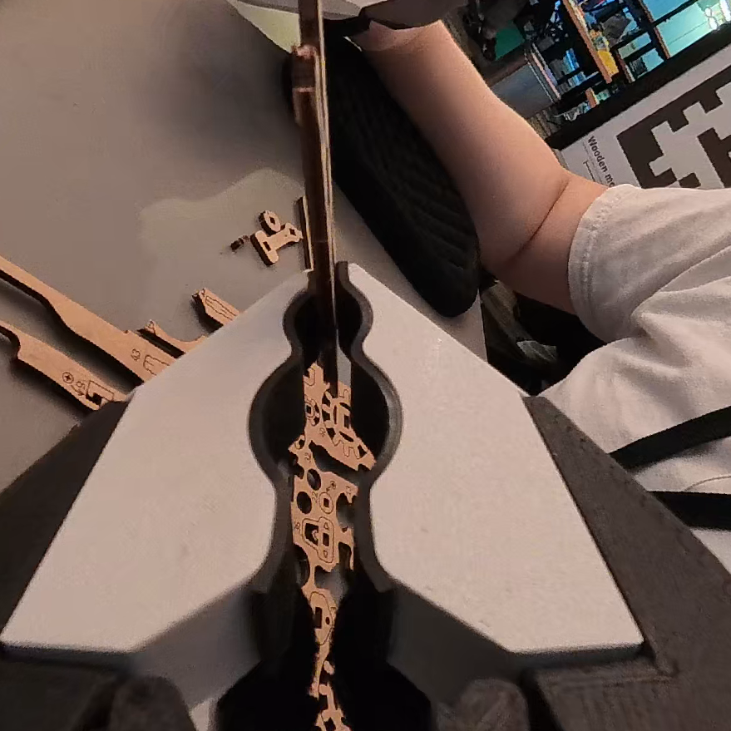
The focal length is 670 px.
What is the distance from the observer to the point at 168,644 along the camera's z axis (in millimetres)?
66

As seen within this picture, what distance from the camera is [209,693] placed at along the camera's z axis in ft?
0.242

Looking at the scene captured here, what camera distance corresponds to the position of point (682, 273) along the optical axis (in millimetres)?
410

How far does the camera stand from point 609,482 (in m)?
0.084

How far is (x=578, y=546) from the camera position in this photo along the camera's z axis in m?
0.076

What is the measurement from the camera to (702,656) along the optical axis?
6.6cm
